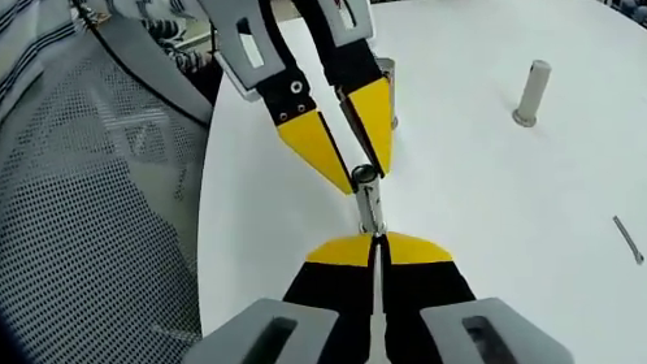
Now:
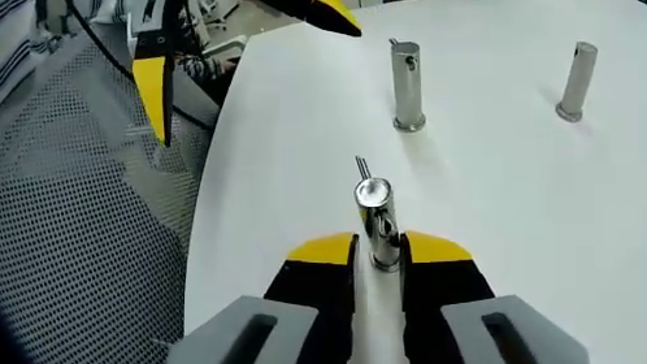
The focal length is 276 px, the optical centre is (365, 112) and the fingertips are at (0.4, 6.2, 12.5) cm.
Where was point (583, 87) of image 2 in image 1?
[537, 98]
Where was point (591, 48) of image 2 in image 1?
[546, 66]
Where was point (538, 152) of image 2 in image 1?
[494, 152]
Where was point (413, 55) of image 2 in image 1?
[390, 70]
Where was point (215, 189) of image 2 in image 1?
[215, 183]
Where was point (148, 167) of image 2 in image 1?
[144, 160]
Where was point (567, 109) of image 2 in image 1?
[522, 116]
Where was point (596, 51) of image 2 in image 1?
[550, 69]
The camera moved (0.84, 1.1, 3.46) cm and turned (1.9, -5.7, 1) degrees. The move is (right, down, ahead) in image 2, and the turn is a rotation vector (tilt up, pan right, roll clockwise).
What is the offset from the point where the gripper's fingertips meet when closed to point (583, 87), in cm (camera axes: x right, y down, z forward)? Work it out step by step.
In image 1: (537, 98)
Lens distortion: too large to triangulate
Estimated depth ≈ 16.7 cm
Right of the camera ≈ 17.2 cm
Down from the camera ≈ -2.0 cm
Offset = (right, down, depth) − fingertips = (17.2, -2.0, 16.7) − (0.4, 6.2, 12.5) = (16.8, -8.2, 4.2) cm
If I closed now, would that point be between the fingertips? no
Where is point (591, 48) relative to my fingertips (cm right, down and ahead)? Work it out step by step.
In image 1: (546, 66)
Lens distortion: too large to triangulate
Estimated depth ≈ 15.1 cm
Right of the camera ≈ 17.0 cm
Down from the camera ≈ -4.8 cm
Offset = (right, down, depth) − fingertips = (17.0, -4.8, 15.1) − (0.4, 6.2, 12.5) = (16.6, -11.0, 2.6) cm
If I closed now, would that point be between the fingertips? no
